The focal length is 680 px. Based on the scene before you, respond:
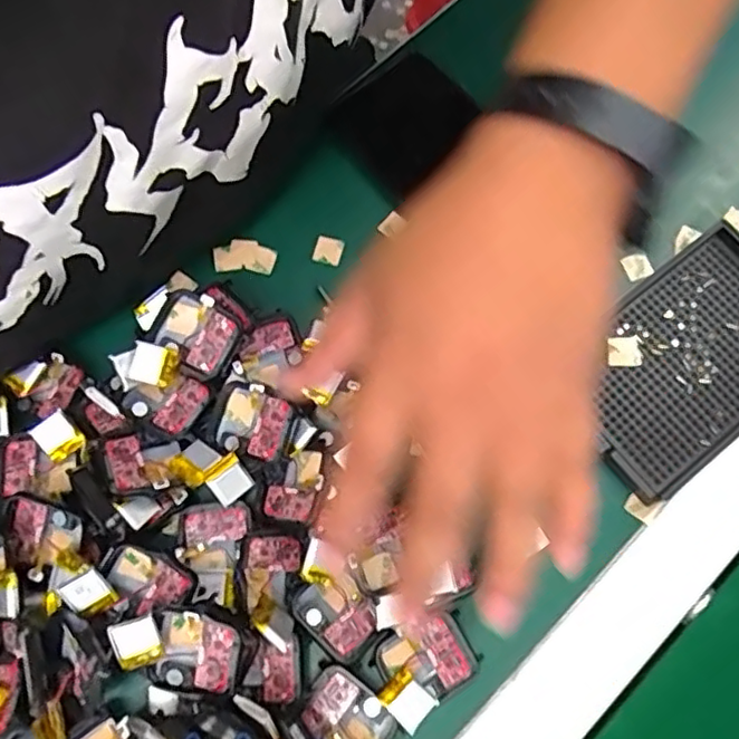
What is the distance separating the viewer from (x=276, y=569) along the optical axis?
331mm

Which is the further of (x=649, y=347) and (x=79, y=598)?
(x=649, y=347)

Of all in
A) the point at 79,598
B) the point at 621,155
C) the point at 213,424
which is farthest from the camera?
the point at 213,424

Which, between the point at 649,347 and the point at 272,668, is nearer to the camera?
the point at 272,668

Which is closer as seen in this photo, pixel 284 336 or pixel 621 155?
pixel 621 155

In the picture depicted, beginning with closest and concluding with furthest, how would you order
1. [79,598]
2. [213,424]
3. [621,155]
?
1. [621,155]
2. [79,598]
3. [213,424]

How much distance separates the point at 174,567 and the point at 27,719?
0.298 feet

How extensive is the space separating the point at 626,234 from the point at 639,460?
0.470 feet

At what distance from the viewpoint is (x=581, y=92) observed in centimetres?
23.0

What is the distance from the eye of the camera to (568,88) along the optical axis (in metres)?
0.23

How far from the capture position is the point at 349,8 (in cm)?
30.3

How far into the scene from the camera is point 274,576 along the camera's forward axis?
0.33 meters

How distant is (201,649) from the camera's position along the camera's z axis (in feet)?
1.00

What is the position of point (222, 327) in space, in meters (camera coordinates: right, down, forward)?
(-0.075, -0.021, 0.348)

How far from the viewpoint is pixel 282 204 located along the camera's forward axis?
39.9cm

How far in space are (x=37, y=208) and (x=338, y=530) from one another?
0.16 metres

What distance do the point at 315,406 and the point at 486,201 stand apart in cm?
16.3

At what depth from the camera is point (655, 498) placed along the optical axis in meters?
0.34

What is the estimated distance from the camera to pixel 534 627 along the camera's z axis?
0.33 metres

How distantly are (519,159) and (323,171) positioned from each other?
19.5cm

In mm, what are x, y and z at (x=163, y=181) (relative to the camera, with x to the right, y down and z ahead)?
(-88, -81, 292)

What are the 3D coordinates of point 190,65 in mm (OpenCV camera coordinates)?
(-66, -112, 250)

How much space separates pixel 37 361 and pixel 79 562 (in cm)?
11.0
